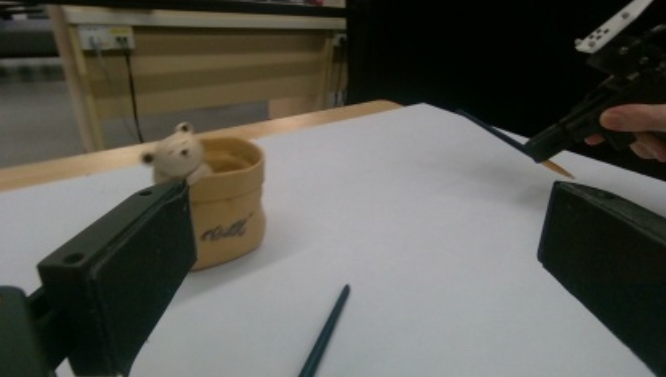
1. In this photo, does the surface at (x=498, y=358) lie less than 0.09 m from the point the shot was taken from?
No.
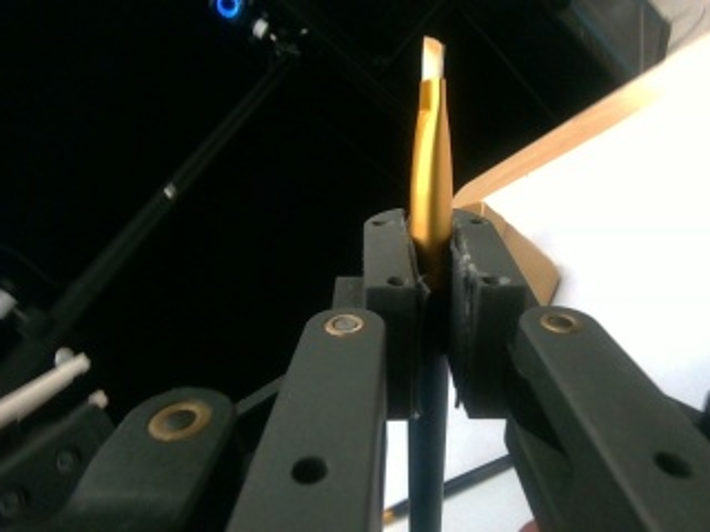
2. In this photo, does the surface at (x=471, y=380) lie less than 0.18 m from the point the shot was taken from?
Yes.
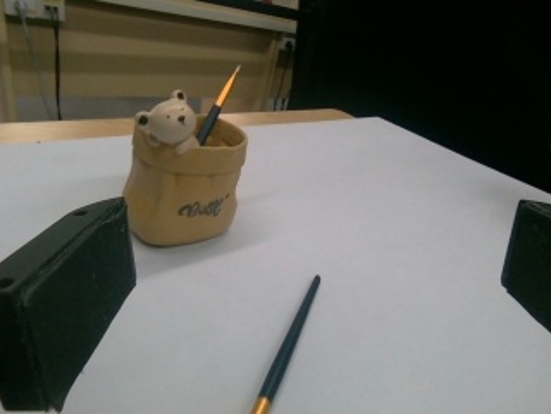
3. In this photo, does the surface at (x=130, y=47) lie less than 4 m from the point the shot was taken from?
Yes.
